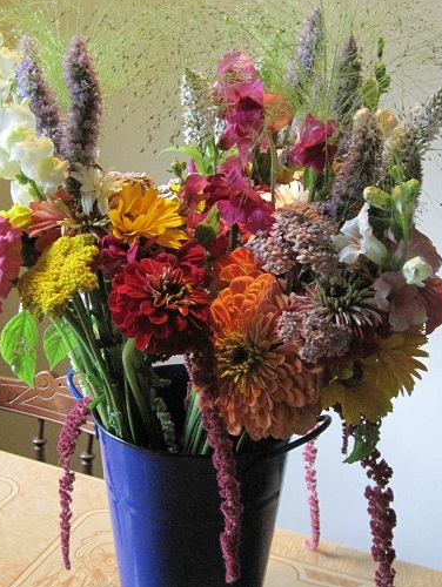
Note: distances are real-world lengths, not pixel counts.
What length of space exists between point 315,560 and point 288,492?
807 millimetres

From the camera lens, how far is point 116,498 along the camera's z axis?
27.7 inches

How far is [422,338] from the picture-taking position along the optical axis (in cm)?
59

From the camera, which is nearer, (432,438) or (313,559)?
(313,559)

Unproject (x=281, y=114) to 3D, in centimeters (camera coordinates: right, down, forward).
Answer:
(5, -15, 62)

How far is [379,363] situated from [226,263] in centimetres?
15

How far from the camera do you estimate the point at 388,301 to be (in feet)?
1.85

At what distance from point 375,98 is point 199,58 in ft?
0.54

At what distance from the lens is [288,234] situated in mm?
566

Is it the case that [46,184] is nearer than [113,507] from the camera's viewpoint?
Yes

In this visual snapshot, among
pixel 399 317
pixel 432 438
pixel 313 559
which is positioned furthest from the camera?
pixel 432 438

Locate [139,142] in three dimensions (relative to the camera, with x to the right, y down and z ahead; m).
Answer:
(-0.19, -0.34, 1.71)

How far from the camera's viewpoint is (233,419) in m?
0.58

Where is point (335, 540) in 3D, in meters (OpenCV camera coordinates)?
(0.28, 0.60, 1.78)

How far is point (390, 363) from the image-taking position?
0.59 m

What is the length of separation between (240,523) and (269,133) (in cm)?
34

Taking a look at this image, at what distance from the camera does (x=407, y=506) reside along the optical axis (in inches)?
65.9

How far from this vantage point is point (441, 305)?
1.94 feet

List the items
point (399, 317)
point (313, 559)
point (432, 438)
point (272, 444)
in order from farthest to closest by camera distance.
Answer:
point (432, 438)
point (313, 559)
point (272, 444)
point (399, 317)

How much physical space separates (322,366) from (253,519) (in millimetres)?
194

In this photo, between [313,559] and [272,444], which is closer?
[272,444]

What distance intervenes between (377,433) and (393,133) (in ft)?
0.79

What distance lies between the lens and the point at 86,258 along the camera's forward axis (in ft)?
1.88
